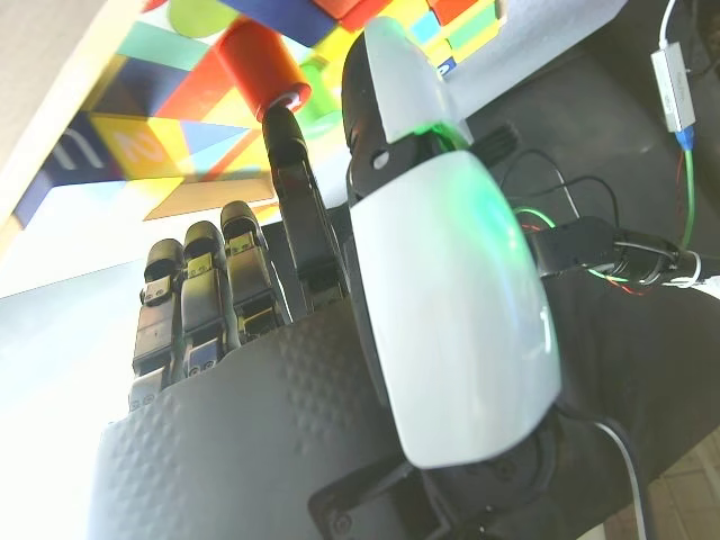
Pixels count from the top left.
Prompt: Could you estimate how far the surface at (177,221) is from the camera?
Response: 21.3 cm

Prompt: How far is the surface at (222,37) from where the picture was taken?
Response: 13.1 cm

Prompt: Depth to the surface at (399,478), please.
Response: 6.4 cm

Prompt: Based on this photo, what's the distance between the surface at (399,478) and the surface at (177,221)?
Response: 20.4 cm

